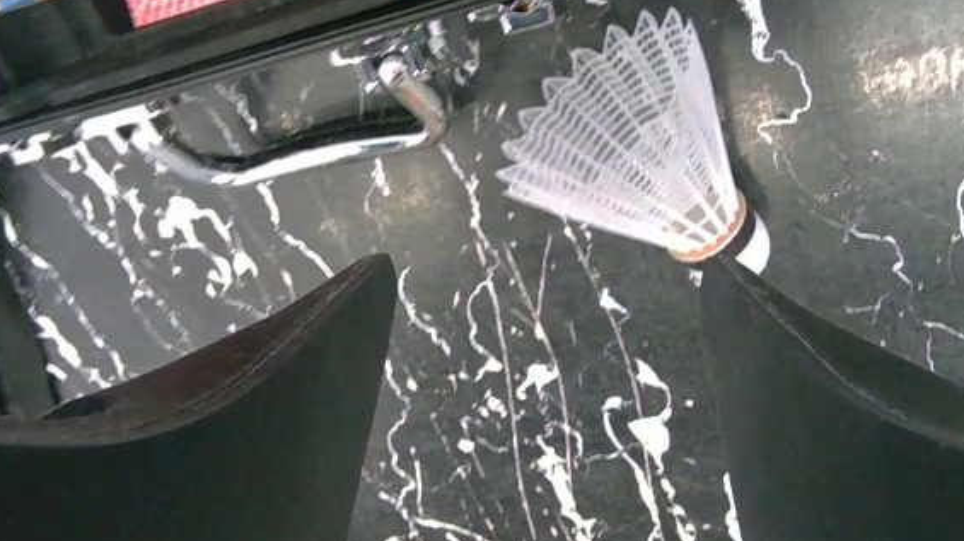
### Measured only along the gripper's pointing direction, how far away from the fingertips is the case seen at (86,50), in centimeters? Roughly is fine.
9 cm

### from the fingertips, is the shuttlecock under 10 cm away
Answer yes or no.
yes

### For alignment with the case, would you move the gripper left or right?
left

